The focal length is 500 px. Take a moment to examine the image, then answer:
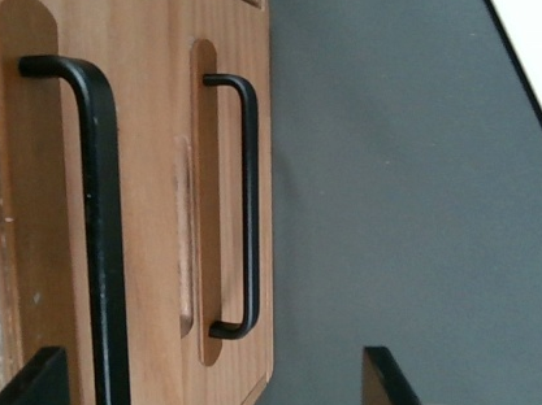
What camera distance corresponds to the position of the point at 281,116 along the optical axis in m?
0.427

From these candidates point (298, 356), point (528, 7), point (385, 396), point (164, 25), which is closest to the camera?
point (385, 396)

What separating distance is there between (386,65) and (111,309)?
0.975 ft

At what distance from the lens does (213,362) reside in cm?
33.6

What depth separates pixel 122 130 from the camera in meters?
0.227

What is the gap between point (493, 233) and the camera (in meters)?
0.390

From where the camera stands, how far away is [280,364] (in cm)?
47.2

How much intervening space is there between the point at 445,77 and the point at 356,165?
0.310ft

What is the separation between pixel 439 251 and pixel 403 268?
3.2 cm

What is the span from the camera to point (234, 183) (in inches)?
13.61

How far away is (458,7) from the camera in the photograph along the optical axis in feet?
1.206

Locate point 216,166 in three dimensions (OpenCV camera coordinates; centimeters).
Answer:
(-3.5, -2.3, 31.8)

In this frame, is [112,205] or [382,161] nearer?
[112,205]

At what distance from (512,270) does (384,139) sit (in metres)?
0.138

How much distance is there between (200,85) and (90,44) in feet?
0.325

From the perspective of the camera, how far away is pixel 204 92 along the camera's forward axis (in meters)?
0.302

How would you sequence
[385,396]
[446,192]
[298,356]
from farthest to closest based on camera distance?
[298,356] > [446,192] > [385,396]

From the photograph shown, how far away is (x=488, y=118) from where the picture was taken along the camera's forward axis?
1.233ft

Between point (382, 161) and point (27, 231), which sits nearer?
point (27, 231)

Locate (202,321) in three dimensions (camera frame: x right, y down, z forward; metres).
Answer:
(-0.043, 0.074, 0.314)

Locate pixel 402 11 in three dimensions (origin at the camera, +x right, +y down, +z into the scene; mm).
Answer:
(99, -146, 380)

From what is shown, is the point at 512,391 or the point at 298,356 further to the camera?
the point at 298,356
